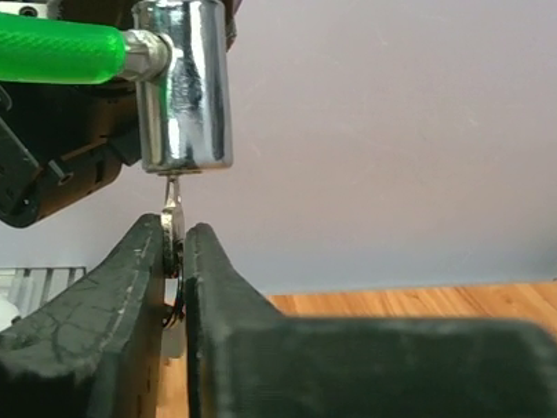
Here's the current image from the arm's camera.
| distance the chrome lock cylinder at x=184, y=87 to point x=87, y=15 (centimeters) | 5.6 |
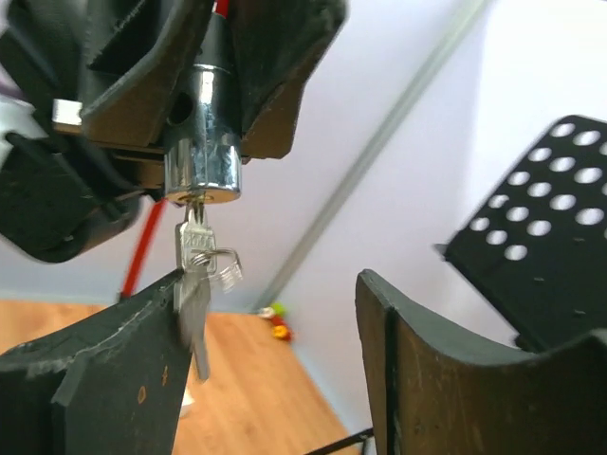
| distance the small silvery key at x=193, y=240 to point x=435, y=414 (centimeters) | 7.9 |
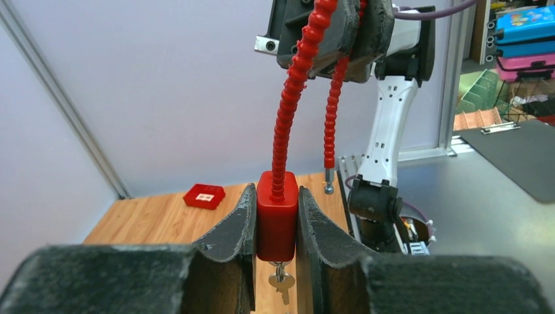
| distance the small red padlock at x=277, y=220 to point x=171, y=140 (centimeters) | 80.2 |
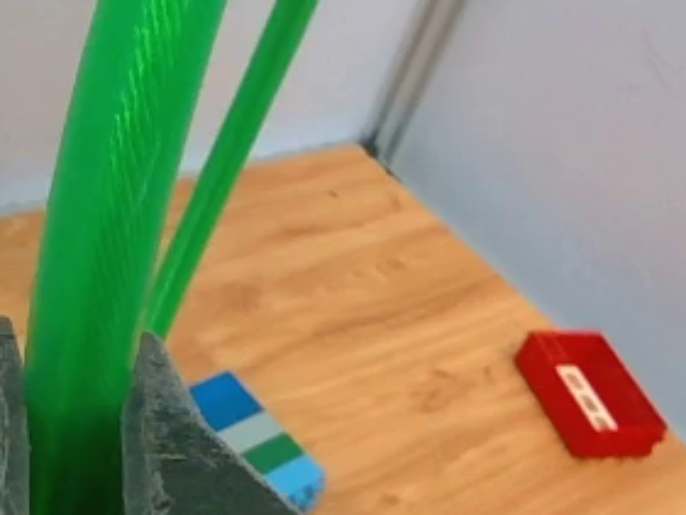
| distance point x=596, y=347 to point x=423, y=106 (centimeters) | 30.3 |
